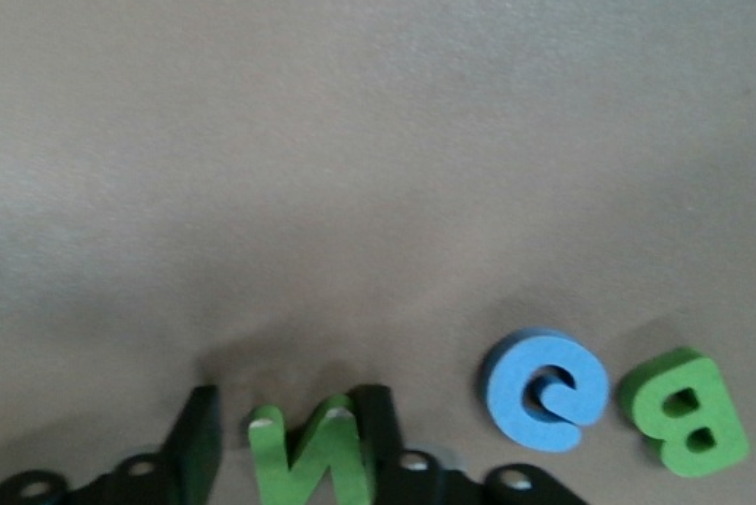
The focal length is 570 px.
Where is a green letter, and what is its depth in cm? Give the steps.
Pixel: (677, 400)
Opposite edges: (656, 359), (709, 473)
Size in the image = √((709 - 656)² + (473 - 359)²) = 126 px
Actual size ≈ 3.3 cm
Distance = focal length × actual size / size in the image = 570 × 3.3 / 126 = 14.9 cm
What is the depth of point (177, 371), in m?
0.159
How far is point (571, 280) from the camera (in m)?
0.153
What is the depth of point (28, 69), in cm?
15.0
